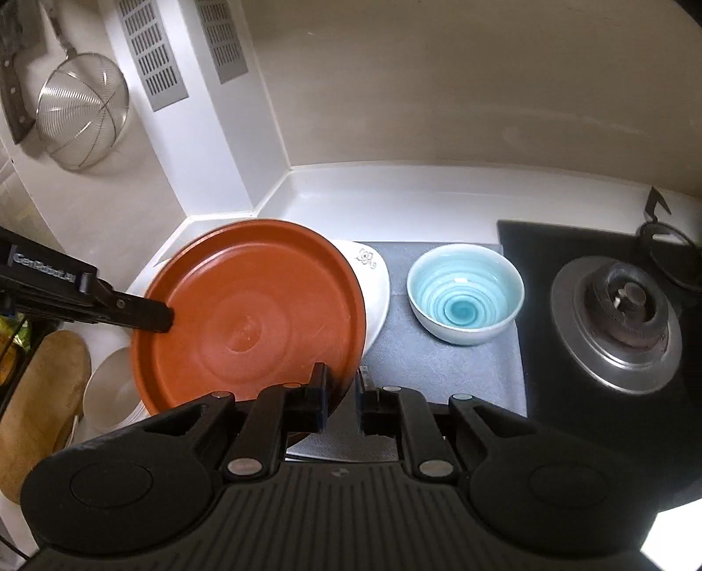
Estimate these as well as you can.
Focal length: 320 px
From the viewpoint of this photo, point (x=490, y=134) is 43.3 centimeters away.
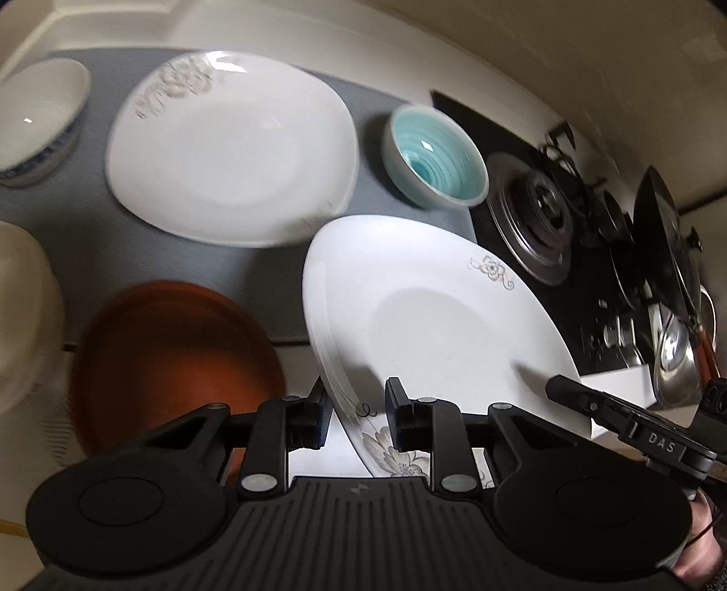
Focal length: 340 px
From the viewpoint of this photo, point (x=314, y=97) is 27.0 centimeters away.
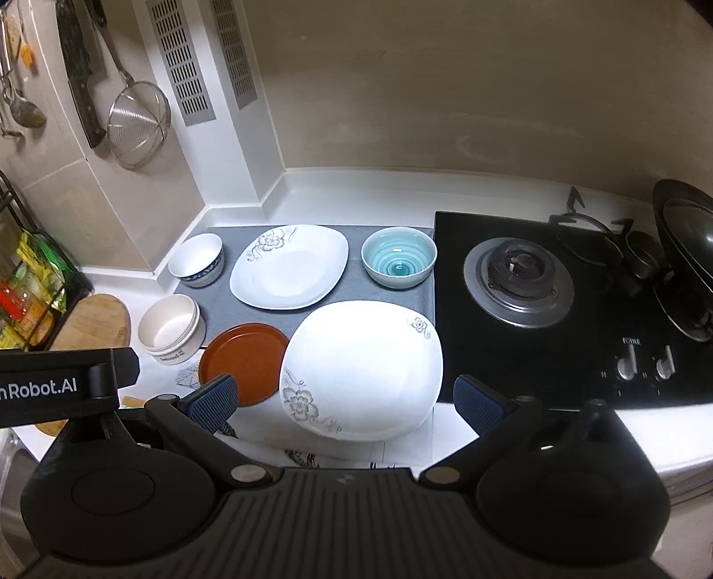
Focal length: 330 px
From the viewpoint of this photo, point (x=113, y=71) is 36.1 centimeters away.
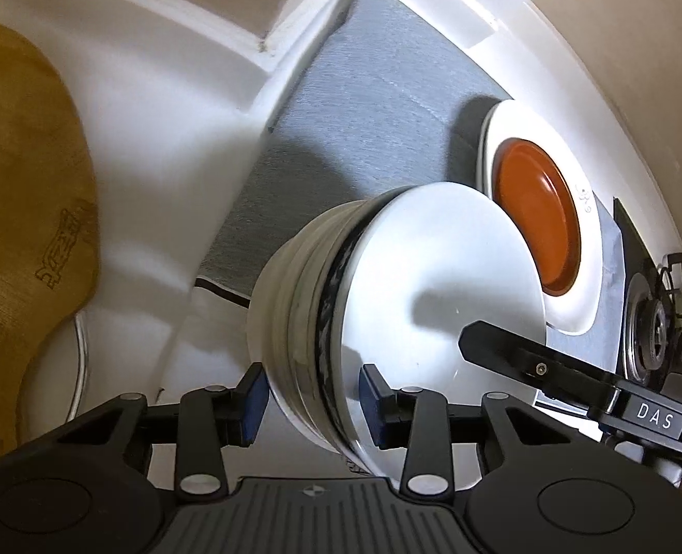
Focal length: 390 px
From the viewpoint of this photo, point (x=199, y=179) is 21.8 centimeters away.
